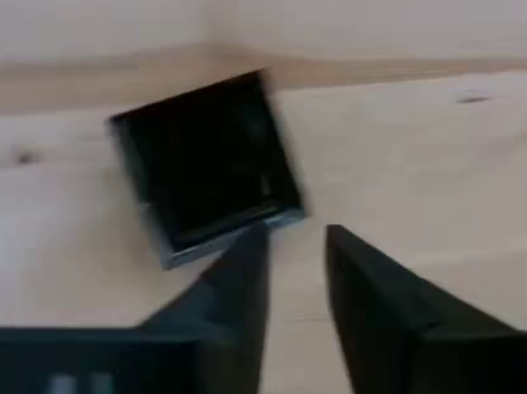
need to line the fingers up with the square black plate at column 208, row 164, which way, left or right?
A: left B: right
-> A
What is the depth gap between the gripper fingertips and the square black plate at column 208, row 164, along the approach direction only?
A: 463 millimeters B: 131 millimeters C: 70 millimeters D: 247 millimeters
-> C
